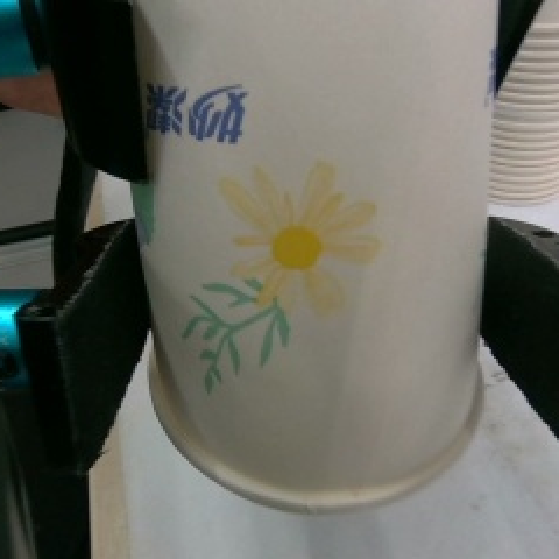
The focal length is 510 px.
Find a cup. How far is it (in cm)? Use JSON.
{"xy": [317, 98], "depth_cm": 6.6}
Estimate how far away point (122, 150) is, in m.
0.08
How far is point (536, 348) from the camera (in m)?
0.09
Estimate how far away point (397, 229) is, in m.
0.07
